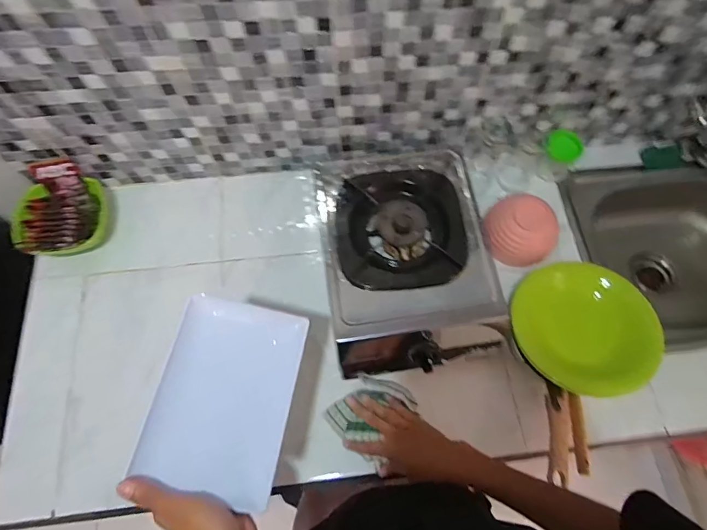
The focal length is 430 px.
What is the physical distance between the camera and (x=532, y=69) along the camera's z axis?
70.1 cm

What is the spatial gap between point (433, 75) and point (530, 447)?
0.628 meters

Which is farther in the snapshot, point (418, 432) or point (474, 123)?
point (474, 123)

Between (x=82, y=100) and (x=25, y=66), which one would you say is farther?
(x=82, y=100)

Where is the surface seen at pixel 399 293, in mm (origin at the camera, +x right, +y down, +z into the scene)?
(75, 45, 686)

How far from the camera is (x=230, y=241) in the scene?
0.851 metres

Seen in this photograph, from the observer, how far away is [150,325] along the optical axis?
762 mm

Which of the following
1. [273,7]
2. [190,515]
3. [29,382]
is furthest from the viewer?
[29,382]

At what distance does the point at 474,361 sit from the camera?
77.2 centimetres

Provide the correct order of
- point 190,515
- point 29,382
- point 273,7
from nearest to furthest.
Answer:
1. point 190,515
2. point 273,7
3. point 29,382

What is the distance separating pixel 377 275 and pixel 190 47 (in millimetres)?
428

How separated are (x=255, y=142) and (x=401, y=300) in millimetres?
406

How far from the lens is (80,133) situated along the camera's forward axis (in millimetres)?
750

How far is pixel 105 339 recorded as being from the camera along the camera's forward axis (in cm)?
75.6

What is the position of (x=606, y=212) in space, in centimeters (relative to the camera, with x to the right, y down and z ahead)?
(59.3, -12.2, 97.7)

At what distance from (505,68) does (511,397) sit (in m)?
0.553

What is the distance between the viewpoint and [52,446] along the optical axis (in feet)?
2.311

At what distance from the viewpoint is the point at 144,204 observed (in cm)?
86.4

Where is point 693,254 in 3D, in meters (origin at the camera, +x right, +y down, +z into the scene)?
(0.775, -0.024, 0.942)

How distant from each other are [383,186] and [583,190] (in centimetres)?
45.7

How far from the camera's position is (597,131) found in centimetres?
86.0

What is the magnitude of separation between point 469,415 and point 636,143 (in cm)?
67.5

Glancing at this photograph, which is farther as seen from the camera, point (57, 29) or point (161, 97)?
point (161, 97)
